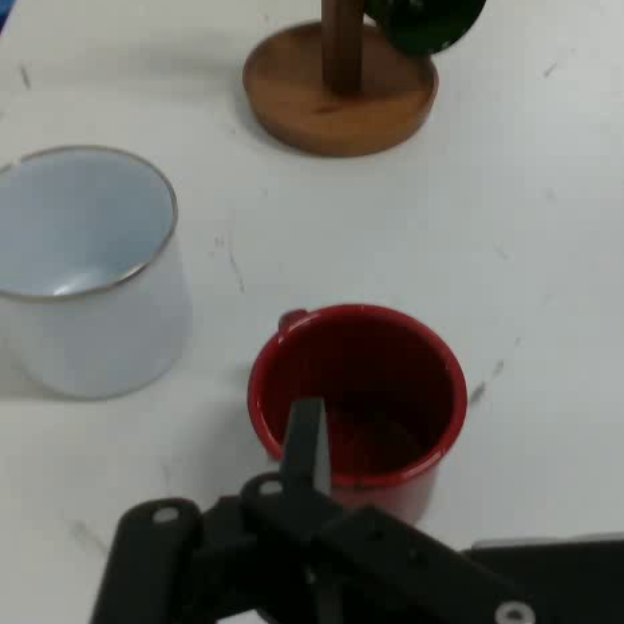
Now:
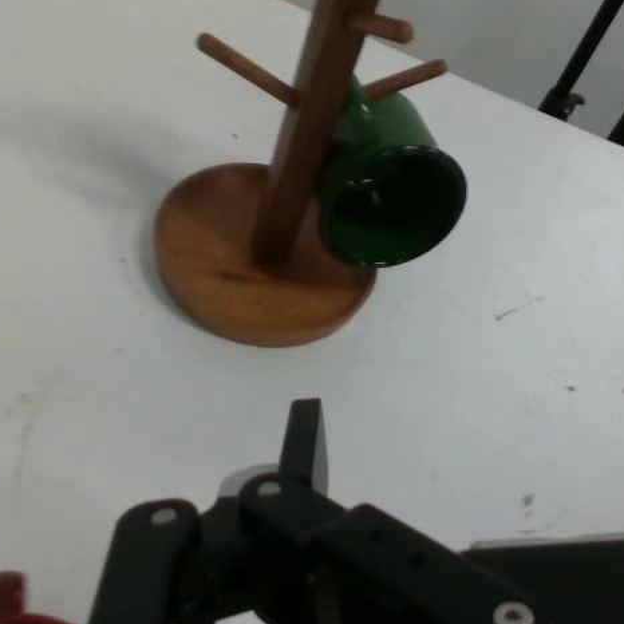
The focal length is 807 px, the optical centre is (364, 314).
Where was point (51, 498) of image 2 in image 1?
[272, 297]
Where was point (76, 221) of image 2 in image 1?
[182, 115]
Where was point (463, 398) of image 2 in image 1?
[546, 138]
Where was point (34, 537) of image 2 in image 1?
[274, 324]
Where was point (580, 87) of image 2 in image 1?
out of view
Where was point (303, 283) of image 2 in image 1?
[380, 96]
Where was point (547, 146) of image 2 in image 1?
out of view
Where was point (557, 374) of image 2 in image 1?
[613, 97]
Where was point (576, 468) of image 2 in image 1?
out of view
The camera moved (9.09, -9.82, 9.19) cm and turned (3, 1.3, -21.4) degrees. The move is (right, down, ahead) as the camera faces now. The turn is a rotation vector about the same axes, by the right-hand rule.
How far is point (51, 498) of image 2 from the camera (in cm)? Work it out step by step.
In image 1: (272, 297)
Lens distortion: small
With the camera's turn undone = (272, 297) rotated by (-3, -1.3, 21.4) degrees = (259, 302)
Disparity in x = 259 - 51 = 208 px
Pixels from centre = 259 - 364 = -105 px
Depth = (focal length * move right - pixels from centre * move ahead) / disparity = (807 * 9.09 - (-105) * 9.19) / 208 = (7335.63 - (-964.95)) / 208 = 8300.58 / 208 = 39.9 cm
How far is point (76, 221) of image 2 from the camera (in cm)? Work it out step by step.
In image 1: (182, 115)
Lens distortion: small
With the camera's turn undone = (182, 115) rotated by (-3, -1.3, 21.4) degrees = (242, 102)
Disparity in x = 242 - 76 = 166 px
Pixels from centre = 242 - 364 = -122 px
Depth = (focal length * move right - pixels from centre * move ahead) / disparity = (807 * 9.09 - (-122) * 9.19) / 166 = (7335.63 - (-1121.18)) / 166 = 8456.81 / 166 = 50.9 cm
